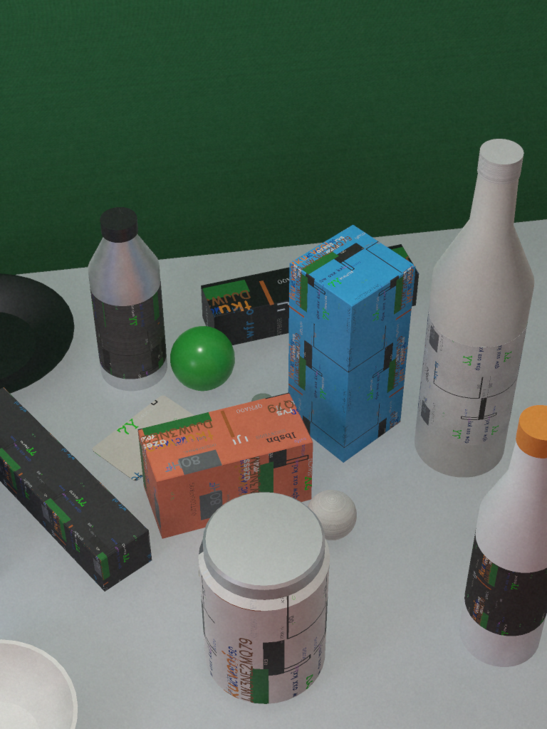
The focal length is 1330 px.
The z-distance from the camera to the bottle at (511, 555) is 884 mm.
Between the jar at (264, 596) and the spot at (169, 530), the greater distance from the camera belongs to the spot at (169, 530).
In camera coordinates, the box at (68, 499) has a depth of 1036 mm.
